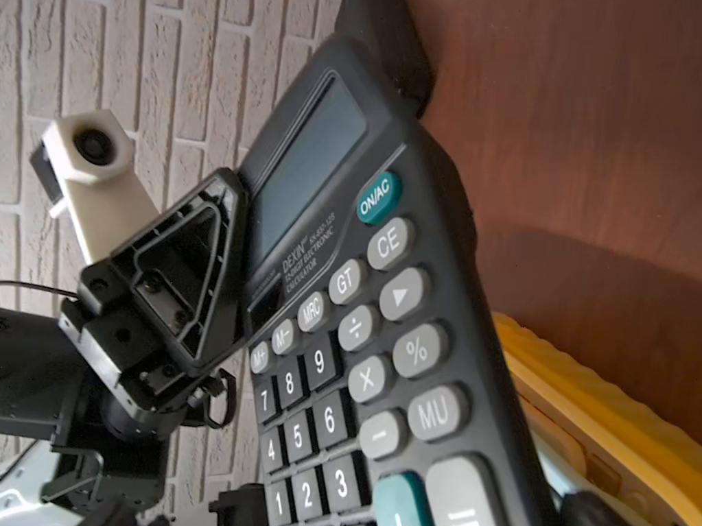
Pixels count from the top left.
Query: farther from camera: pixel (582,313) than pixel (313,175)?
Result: yes
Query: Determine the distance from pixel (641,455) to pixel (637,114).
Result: Roughly 15.6 centimeters in a straight line.
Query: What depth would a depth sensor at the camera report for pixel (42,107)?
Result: About 59.6 centimeters from the camera.
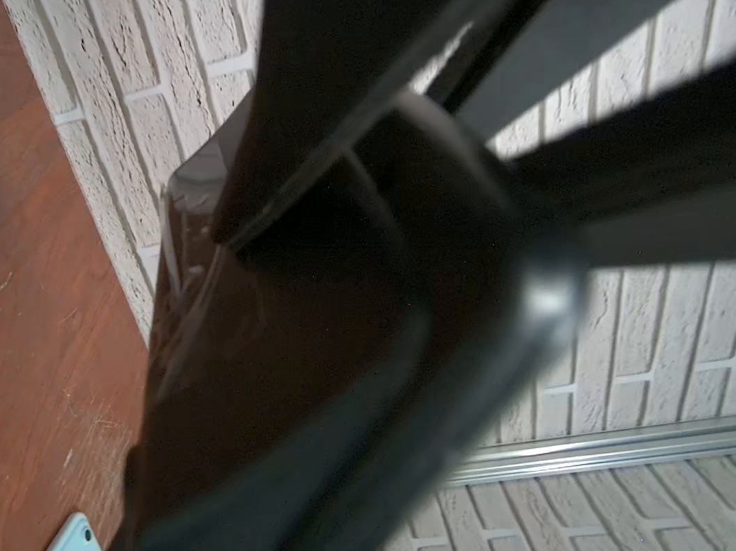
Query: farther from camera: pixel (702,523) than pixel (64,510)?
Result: yes
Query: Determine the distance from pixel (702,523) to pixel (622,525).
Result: Roughly 8.6 centimeters in a straight line.
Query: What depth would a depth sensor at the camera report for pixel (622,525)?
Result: About 65.9 centimeters from the camera.
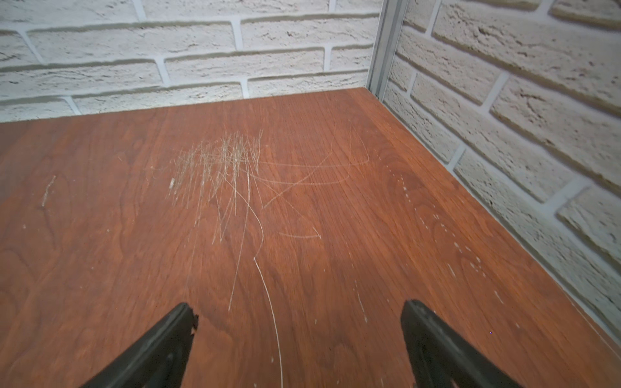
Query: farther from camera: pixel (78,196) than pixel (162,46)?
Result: no
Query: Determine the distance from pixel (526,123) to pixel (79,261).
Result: Roughly 45.4 centimeters in a straight line.
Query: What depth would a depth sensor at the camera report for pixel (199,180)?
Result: About 27.0 centimeters from the camera.
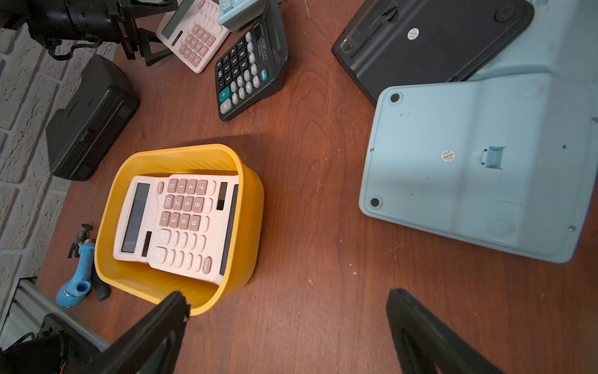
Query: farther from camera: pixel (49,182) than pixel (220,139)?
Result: yes
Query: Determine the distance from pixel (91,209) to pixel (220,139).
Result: Roughly 35.3 centimeters in a straight line.
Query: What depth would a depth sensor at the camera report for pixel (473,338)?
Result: About 15.8 centimeters from the camera.
